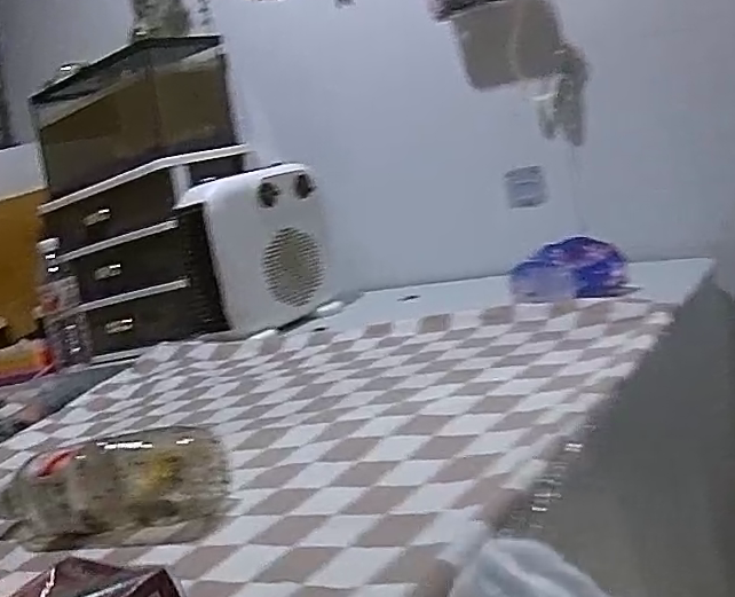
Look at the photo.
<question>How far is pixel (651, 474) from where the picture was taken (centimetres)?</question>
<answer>66.4 centimetres</answer>
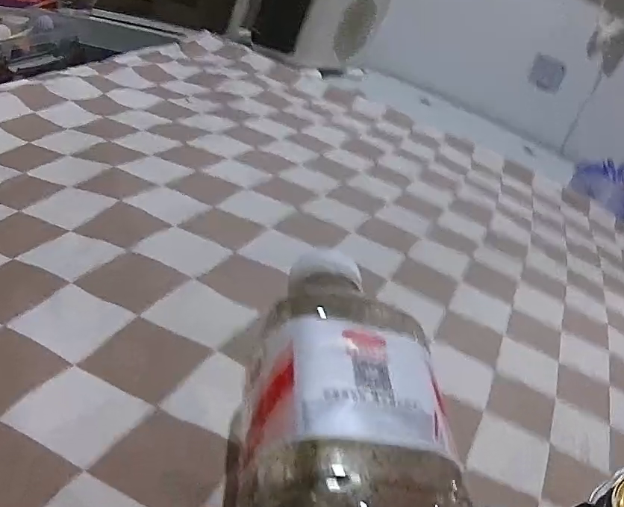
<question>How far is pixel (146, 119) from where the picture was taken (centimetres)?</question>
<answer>44.8 centimetres</answer>
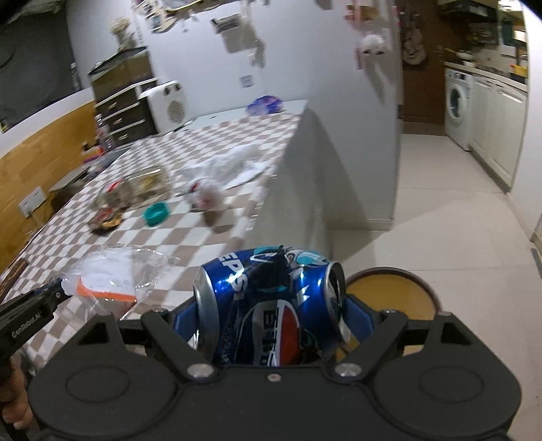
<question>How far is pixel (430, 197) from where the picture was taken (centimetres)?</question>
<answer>151.4 centimetres</answer>
